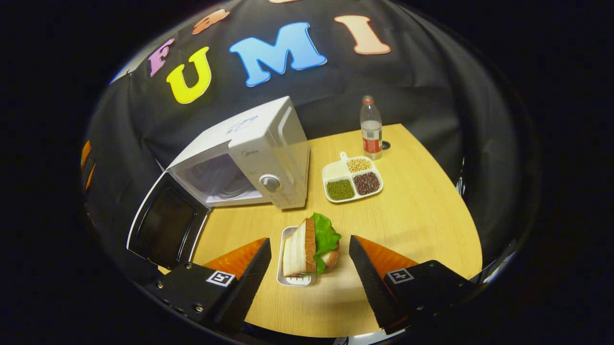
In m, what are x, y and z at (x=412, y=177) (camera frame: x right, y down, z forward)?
(0.283, 0.006, 0.350)

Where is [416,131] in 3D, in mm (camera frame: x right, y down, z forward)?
(497, -233, 552)

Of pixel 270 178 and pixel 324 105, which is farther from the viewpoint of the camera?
pixel 324 105

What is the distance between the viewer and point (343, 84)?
48.0cm

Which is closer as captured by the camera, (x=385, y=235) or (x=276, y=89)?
(x=385, y=235)

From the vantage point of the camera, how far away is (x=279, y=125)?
31.7 centimetres

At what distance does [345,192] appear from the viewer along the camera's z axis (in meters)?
0.37

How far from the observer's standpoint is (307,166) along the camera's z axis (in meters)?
0.48

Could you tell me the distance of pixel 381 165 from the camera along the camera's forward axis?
16.70 inches

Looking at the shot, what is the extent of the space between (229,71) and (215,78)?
7.8 centimetres

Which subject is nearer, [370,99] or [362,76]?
[370,99]

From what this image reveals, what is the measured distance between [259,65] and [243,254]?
661mm

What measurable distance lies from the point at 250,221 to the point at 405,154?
0.54 metres

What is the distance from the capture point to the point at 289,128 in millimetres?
380

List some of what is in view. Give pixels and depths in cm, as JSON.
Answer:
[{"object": "bare tabletop", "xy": [422, 220], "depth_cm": 25.5}, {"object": "divided bean dish", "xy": [352, 180], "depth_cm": 39.0}, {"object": "small white tray", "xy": [292, 280], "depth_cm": 24.0}, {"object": "sandwich", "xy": [311, 244], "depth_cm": 20.7}, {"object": "microwave", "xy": [244, 157], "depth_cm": 26.4}]

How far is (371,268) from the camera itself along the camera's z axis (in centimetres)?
8.2

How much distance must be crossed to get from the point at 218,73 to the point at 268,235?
28.39 inches

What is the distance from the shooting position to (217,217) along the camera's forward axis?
1.527 ft
